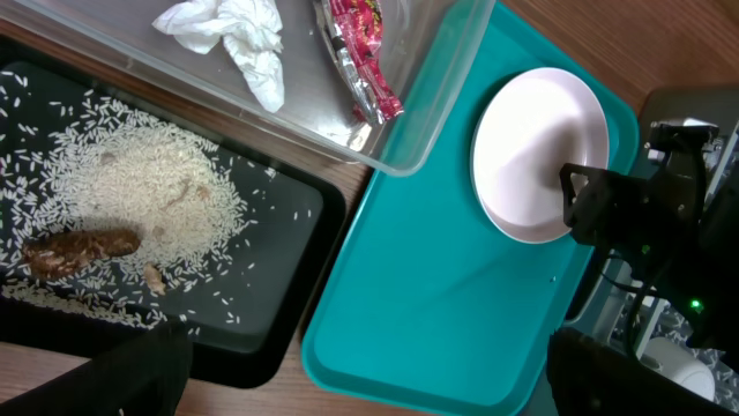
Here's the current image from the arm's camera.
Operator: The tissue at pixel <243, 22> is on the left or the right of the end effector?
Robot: left
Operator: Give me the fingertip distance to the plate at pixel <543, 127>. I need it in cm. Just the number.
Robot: 39.0
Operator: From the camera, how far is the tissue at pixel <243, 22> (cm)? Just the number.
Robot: 25.4
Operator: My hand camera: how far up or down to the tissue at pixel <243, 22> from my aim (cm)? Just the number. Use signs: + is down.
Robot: -7.5
